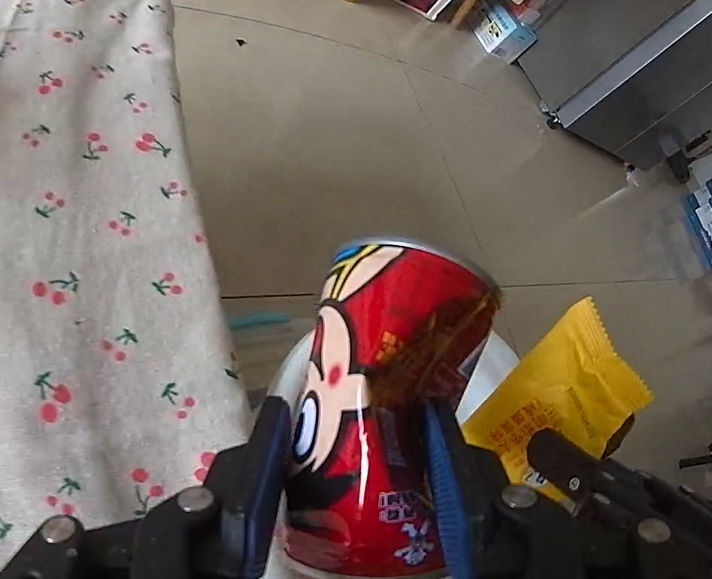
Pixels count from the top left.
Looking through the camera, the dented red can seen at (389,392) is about 0.099 metres away.
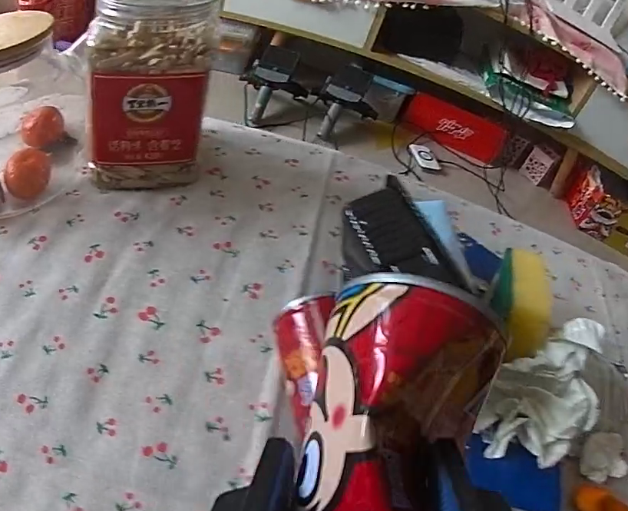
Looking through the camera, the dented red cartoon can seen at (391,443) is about 0.091 metres away.
